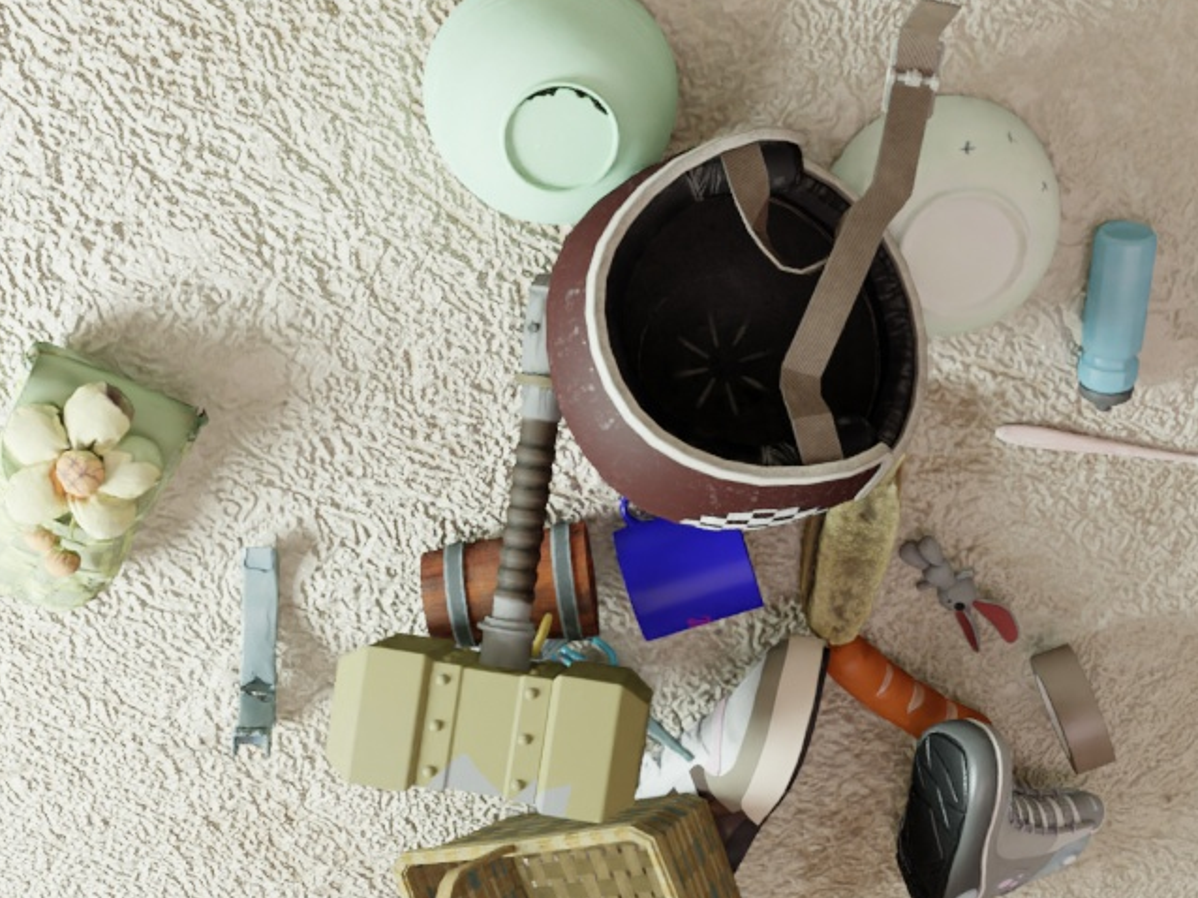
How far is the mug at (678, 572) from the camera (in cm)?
117.1
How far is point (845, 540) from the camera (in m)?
1.171
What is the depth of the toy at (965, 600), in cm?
124.4
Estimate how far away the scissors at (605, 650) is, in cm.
120.4
